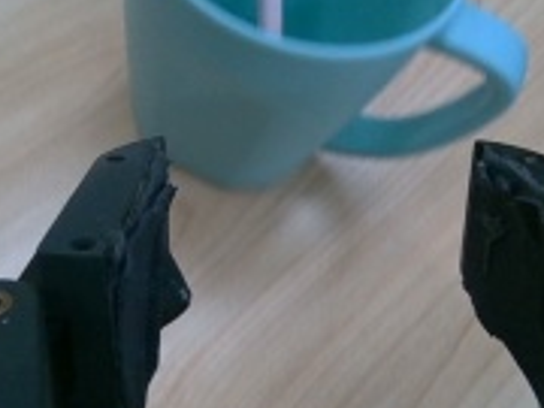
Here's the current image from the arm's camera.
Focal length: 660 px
### quick check: the mug located at (294, 46) or the spot at pixel (448, 282) closer to cam?
the mug located at (294, 46)

### Guess how far the spot at pixel (388, 149) is from the lens. [centimetres]
approx. 22.3 centimetres

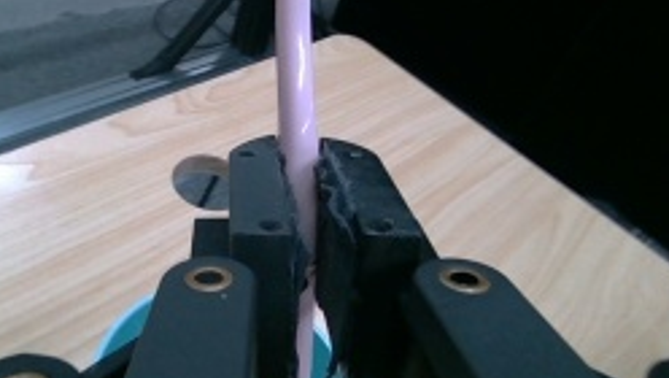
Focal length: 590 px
### quick check: the spot at pixel (55, 95) or the spot at pixel (521, 206) closer to cam?
the spot at pixel (521, 206)

### Guess how far the spot at pixel (551, 352) is from the lens. [centimetres]
approx. 6.5 centimetres

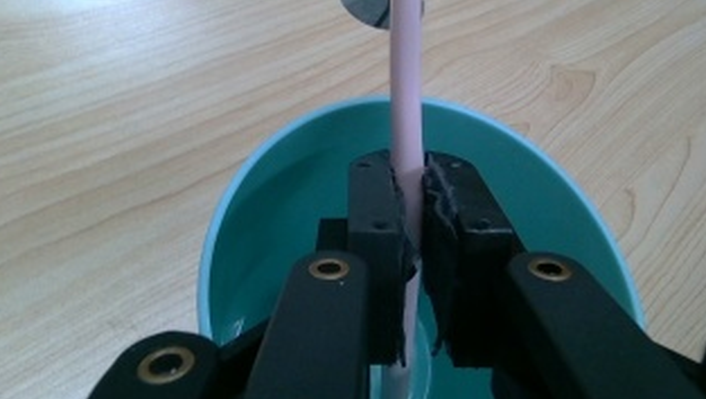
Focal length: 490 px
### quick check: the upright pink stick located at (404, 52) or the spot at pixel (28, 334) closer to cam?
the upright pink stick located at (404, 52)

### Guess how far the spot at pixel (517, 82) is from the lens. [centimetres]
approx. 27.0 centimetres

